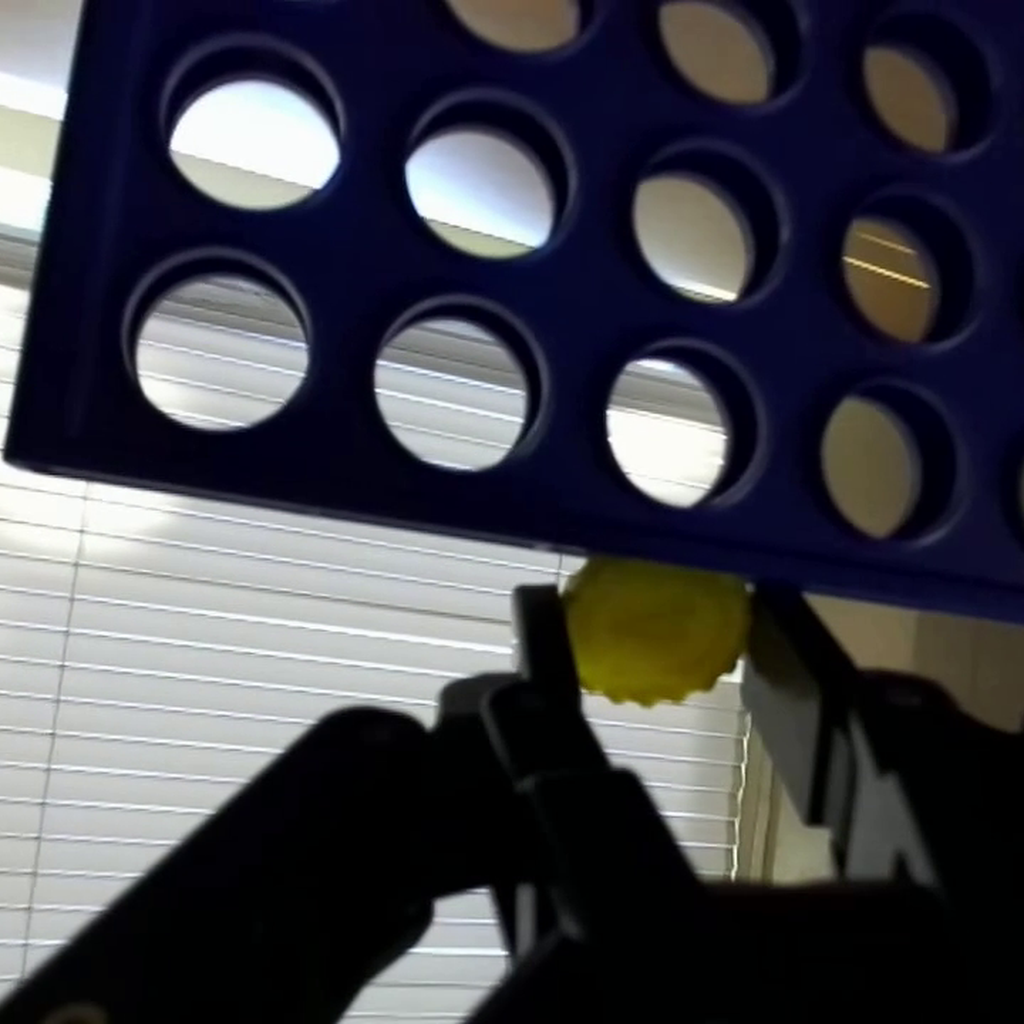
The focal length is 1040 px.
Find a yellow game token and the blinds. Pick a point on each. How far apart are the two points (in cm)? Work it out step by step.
Yellow game token: pixel (653, 635), depth ≈ 15.8 cm
Blinds: pixel (154, 784), depth ≈ 67.5 cm
Offset across the image ≈ 28.0 cm
Depth offset = 67.5 - 15.8 = 51.7 cm
Total distance = √(offset across the image² + depth offset²) = √(28.0² + 51.7²) = 58.8 cm
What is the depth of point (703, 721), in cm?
80.0
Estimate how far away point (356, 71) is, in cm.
15.3
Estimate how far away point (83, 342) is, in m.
0.143
